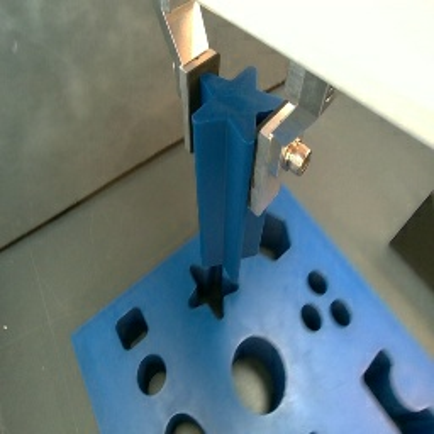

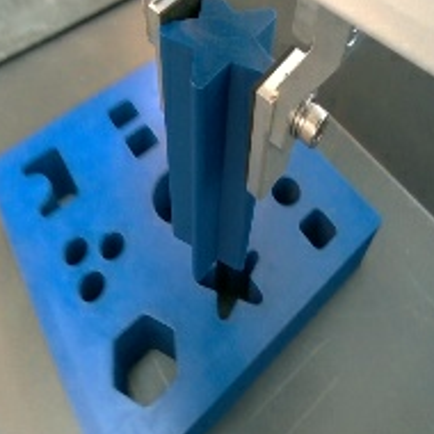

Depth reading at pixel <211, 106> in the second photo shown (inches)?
4.7
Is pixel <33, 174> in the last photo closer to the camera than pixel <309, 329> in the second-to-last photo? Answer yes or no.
No.
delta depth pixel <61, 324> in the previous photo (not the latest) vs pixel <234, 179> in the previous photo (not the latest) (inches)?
5.4
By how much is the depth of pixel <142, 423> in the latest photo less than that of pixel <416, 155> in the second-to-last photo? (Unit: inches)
7.2
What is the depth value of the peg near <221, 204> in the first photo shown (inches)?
5.8
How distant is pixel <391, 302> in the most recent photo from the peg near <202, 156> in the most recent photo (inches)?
9.0
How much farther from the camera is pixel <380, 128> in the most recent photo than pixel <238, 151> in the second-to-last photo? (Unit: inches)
9.1
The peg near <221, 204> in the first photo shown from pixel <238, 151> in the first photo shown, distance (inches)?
1.4
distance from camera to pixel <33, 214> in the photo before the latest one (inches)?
12.0
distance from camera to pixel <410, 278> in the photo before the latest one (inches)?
11.6
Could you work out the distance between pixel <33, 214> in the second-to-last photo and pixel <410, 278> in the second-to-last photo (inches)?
17.1
